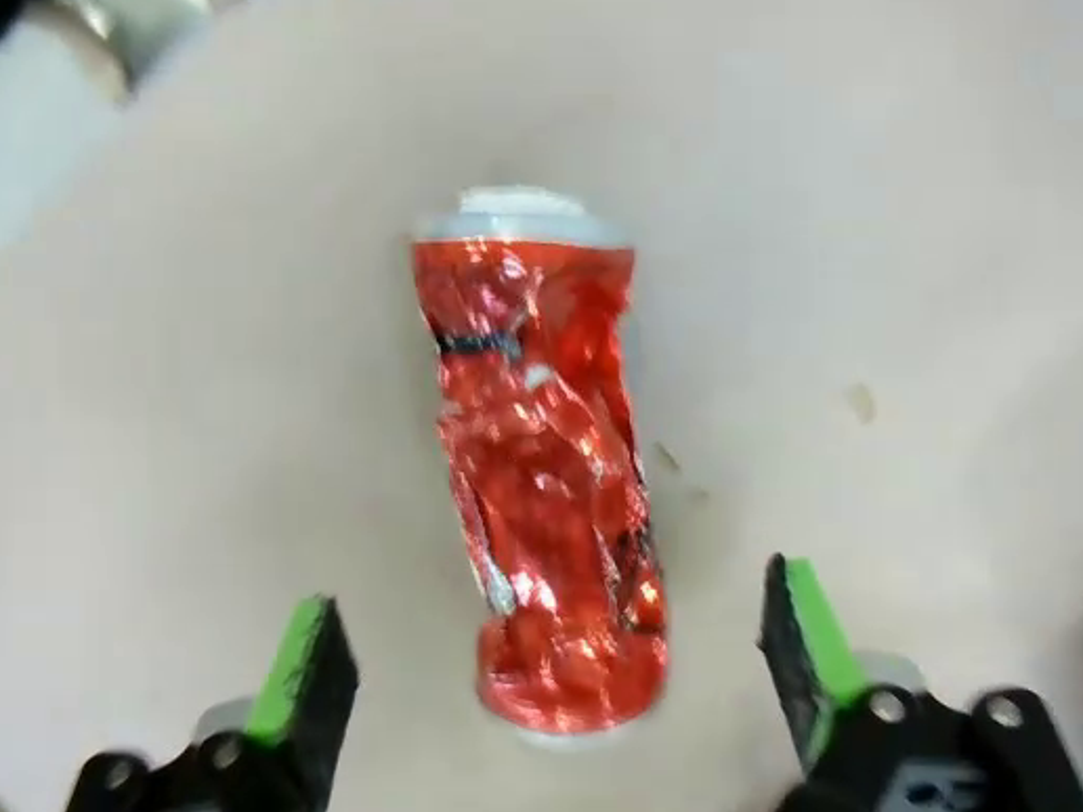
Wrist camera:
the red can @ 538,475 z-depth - 17.1 cm
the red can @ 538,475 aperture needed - 4.3 cm
